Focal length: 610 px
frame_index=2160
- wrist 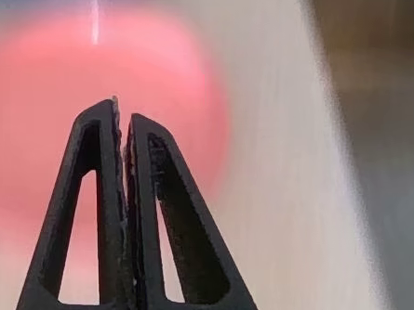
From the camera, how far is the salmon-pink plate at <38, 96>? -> The image puts the salmon-pink plate at <38, 96> at a depth of 0.451 metres.
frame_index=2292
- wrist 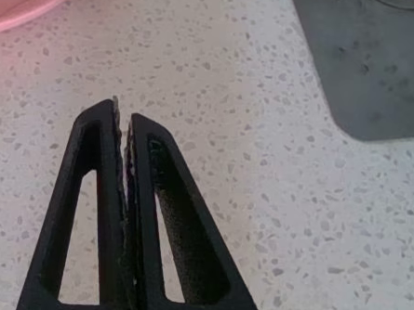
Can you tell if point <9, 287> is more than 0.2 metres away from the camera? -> yes
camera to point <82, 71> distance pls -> Measured from the camera, point <82, 71> is 0.306 metres away.
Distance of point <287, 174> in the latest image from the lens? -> The distance between the lens and point <287, 174> in the latest image is 0.308 metres.
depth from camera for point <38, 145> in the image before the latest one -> As far as I can tell, point <38, 145> in the image before the latest one is 0.425 metres from the camera.
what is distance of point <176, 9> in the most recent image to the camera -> Seen from the camera, point <176, 9> in the most recent image lies at a depth of 0.336 metres.
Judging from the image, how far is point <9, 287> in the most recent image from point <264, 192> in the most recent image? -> The Euclidean distance from point <9, 287> in the most recent image to point <264, 192> in the most recent image measures 0.127 metres.
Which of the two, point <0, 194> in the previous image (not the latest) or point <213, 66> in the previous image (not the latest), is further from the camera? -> Of point <0, 194> in the previous image (not the latest) and point <213, 66> in the previous image (not the latest), the one farther from the camera is point <213, 66> in the previous image (not the latest).
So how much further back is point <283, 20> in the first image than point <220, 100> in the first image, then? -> Point <283, 20> in the first image sits deeper in the scene than point <220, 100> in the first image, by 0.087 metres.
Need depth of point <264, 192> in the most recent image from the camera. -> Measured from the camera, point <264, 192> in the most recent image is 0.301 metres away.
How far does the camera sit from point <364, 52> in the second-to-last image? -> Measured from the camera, point <364, 52> in the second-to-last image is 0.728 metres away.
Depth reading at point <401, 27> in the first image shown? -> Point <401, 27> in the first image shown has a depth from the camera of 0.735 metres.
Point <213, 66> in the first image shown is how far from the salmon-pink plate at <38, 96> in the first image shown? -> The salmon-pink plate at <38, 96> in the first image shown and point <213, 66> in the first image shown are 0.140 metres apart.
